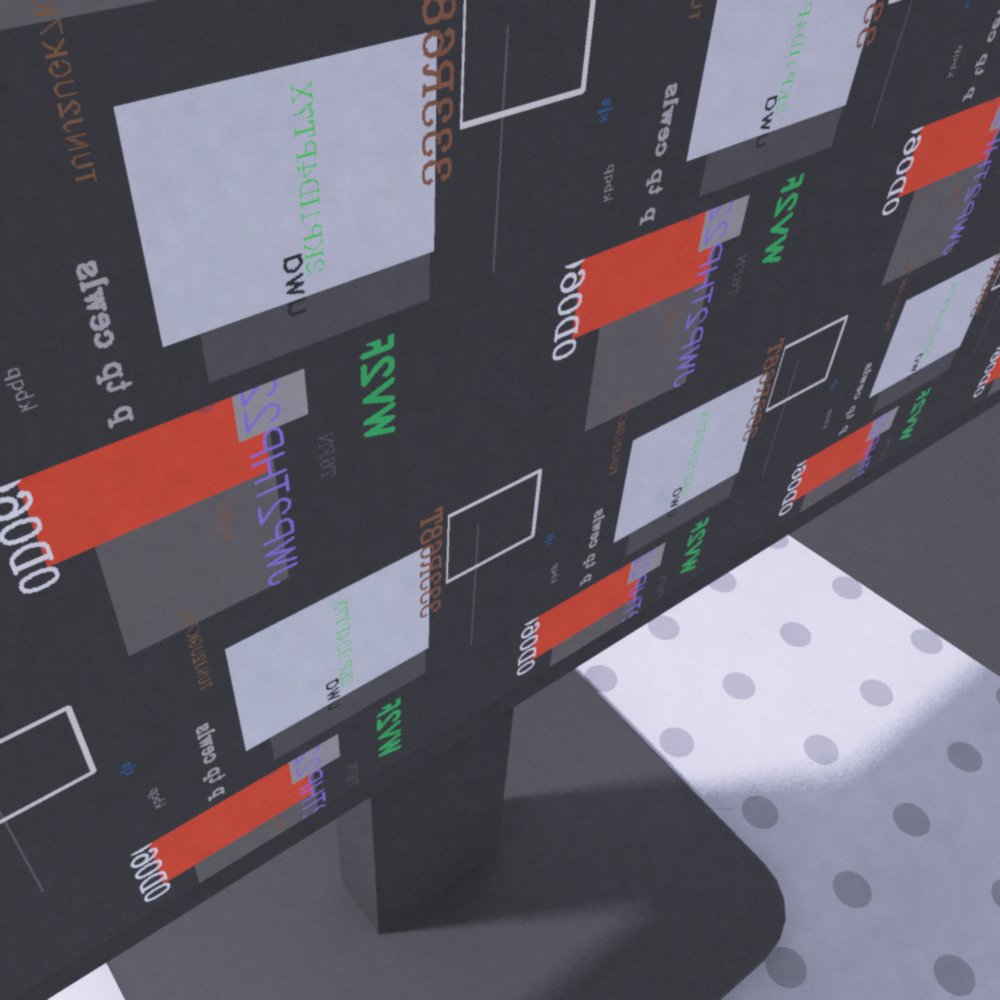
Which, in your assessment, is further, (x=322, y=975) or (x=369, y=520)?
(x=322, y=975)

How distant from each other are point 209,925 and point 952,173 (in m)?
0.349

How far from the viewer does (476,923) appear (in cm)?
39.2

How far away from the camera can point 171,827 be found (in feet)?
0.799

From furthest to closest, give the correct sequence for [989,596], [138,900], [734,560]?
1. [989,596]
2. [734,560]
3. [138,900]

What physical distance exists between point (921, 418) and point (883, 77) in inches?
6.99

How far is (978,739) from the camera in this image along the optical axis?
1.556ft

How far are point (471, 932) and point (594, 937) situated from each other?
4.5 cm

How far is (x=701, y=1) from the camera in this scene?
19.3 cm

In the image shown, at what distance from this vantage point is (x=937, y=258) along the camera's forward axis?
0.320 metres

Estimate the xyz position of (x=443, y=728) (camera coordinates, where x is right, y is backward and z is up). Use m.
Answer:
(-0.016, -0.300, -0.065)

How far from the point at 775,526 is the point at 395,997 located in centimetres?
21.1

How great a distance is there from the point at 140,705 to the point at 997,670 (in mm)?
1339

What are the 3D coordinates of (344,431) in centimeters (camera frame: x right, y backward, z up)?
(-2.9, -20.1, 1.3)

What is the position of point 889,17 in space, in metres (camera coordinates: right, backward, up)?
(0.085, -0.232, 0.105)

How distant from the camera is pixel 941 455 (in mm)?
1631

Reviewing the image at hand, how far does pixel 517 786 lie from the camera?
43.4 cm

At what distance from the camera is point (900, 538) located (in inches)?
58.98

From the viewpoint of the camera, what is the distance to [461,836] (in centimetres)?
38.1

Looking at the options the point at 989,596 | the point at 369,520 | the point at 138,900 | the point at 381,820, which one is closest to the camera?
the point at 369,520

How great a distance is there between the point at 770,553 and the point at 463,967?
0.876 feet

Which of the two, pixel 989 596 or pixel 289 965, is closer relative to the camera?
pixel 289 965
